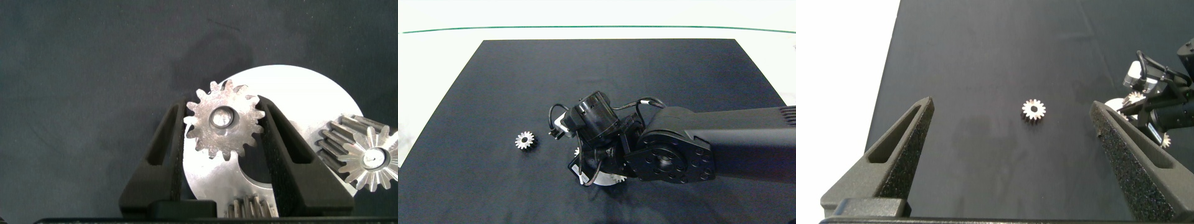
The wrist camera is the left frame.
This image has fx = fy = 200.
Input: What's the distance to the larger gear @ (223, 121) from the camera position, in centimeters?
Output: 11.1
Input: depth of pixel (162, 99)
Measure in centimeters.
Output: 15.9
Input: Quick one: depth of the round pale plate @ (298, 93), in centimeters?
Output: 13.5
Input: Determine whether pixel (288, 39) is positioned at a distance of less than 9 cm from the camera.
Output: no
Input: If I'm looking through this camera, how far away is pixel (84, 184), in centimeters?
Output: 18.3
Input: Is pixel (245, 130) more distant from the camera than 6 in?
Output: no
